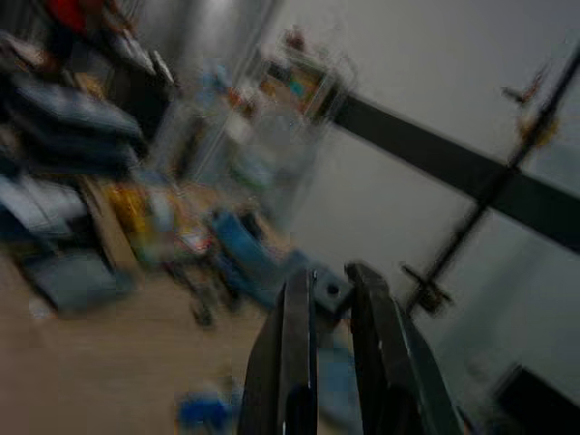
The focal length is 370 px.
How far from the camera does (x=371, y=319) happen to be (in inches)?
3.27

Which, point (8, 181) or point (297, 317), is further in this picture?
point (8, 181)

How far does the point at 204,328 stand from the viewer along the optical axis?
0.414 metres

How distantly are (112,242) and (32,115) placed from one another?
0.226 meters

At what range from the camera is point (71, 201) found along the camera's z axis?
17.65 inches

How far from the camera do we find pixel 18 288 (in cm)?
32.8

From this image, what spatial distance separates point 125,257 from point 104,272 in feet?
0.132

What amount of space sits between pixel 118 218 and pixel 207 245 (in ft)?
0.475

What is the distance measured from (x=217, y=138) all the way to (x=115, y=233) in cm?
35.8

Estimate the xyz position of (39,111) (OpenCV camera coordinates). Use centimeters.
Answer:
(-34.1, -14.0, 48.9)

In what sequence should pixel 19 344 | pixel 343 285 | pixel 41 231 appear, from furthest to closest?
pixel 41 231, pixel 19 344, pixel 343 285

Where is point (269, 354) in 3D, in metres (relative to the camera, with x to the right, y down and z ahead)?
(-0.005, 0.028, 0.074)

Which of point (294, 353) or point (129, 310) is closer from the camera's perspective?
point (294, 353)

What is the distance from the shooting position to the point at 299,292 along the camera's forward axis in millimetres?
88

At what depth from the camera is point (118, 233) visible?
17.38 inches

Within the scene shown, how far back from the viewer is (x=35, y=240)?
14.82 inches

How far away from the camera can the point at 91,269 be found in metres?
0.379

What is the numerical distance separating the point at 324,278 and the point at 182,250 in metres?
0.444

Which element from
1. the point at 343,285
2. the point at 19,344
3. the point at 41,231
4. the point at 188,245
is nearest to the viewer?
the point at 343,285

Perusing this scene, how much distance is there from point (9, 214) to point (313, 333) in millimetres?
416

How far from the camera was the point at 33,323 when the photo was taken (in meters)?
0.302

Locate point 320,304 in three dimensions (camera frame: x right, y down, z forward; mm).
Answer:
(7, 24, 102)

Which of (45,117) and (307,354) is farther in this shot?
(45,117)
